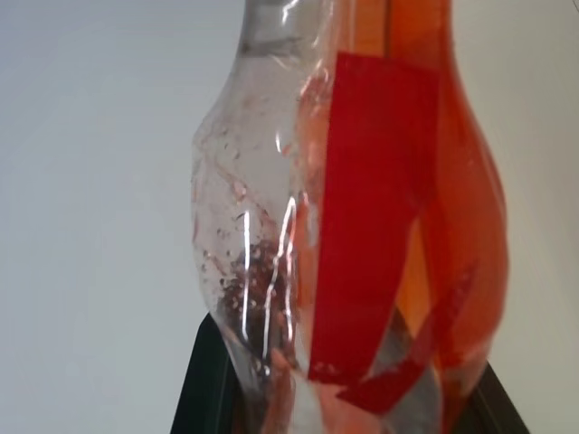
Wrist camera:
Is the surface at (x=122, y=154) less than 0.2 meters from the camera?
no
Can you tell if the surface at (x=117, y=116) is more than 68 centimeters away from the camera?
no
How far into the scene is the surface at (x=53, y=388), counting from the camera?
around 28.1 centimeters
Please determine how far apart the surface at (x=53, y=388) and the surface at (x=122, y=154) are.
around 19.7 centimeters
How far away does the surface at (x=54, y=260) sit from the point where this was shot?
around 28.9 centimeters
